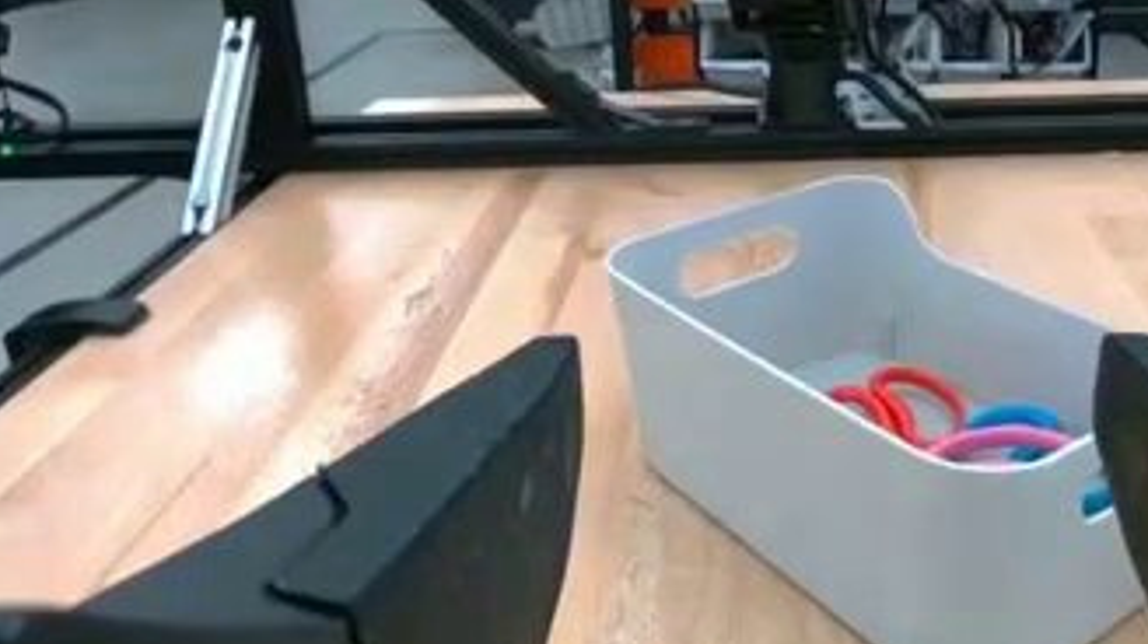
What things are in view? There is a wooden table, a light grey bin holding items with red, pink and blue loops, black gripper fingers, a black frame and a silver metal bar.
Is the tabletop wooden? Yes, the tabletop is made of wood.
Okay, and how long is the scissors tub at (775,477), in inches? approx. 8.1 inches
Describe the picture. A light grey bin with colourful looped handles inside sits on a shiny wooden table between two black gripper fingers, with a black frame and equipment behind it.
